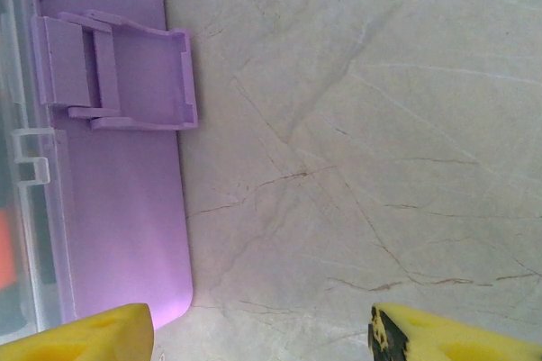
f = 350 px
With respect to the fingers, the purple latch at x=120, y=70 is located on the left.
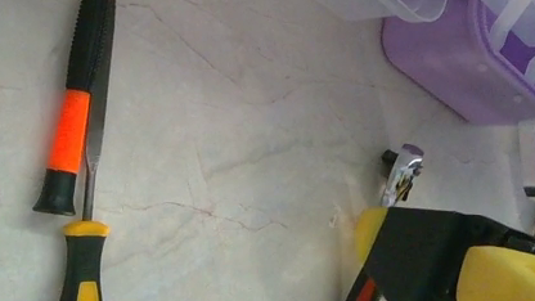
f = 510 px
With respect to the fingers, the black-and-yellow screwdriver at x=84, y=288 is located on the left.
